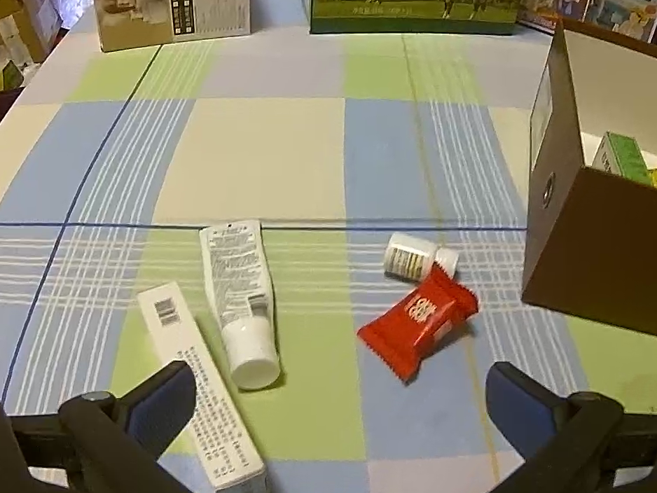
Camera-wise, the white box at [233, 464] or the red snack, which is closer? The white box
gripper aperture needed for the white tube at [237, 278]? ~0.038 metres
